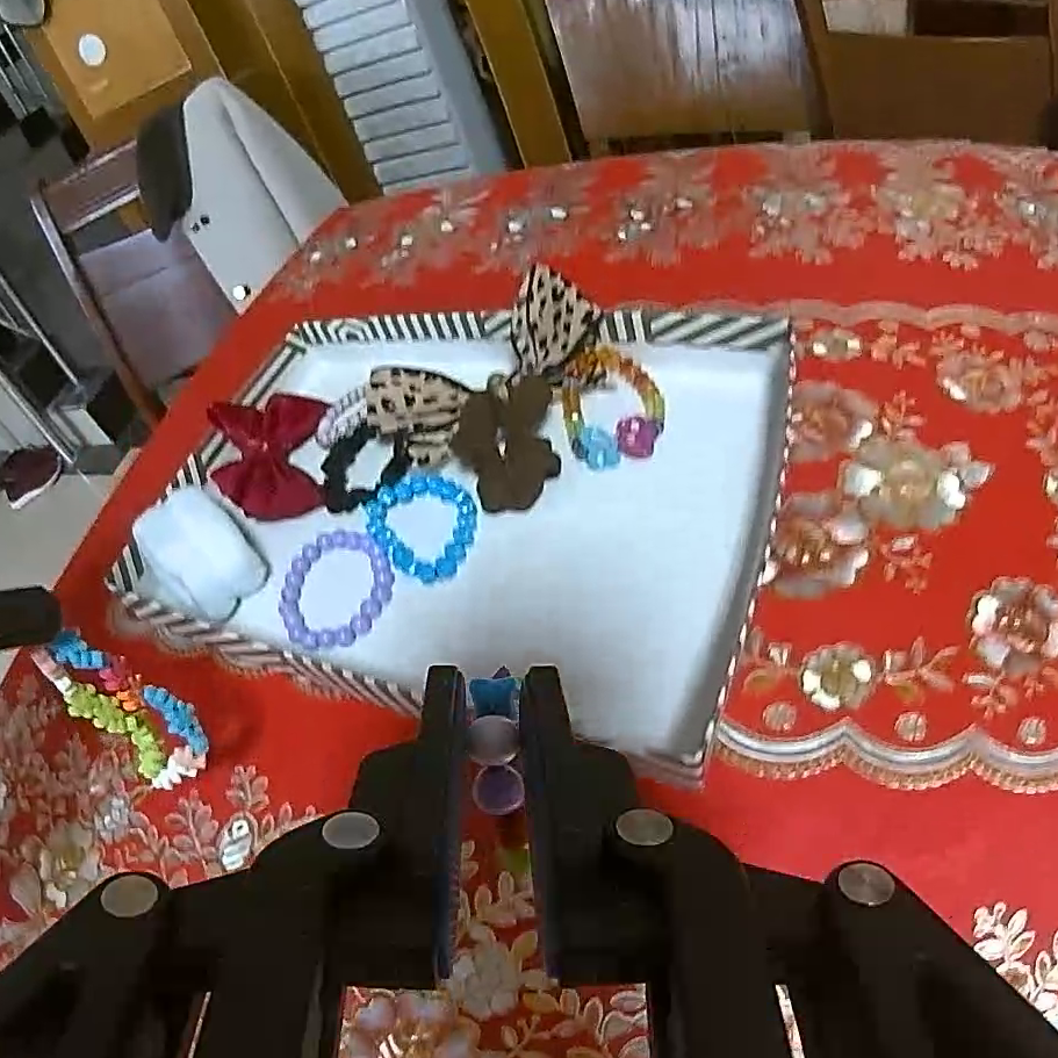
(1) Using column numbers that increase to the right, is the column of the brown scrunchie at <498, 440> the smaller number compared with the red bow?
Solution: No
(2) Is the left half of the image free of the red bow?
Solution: No
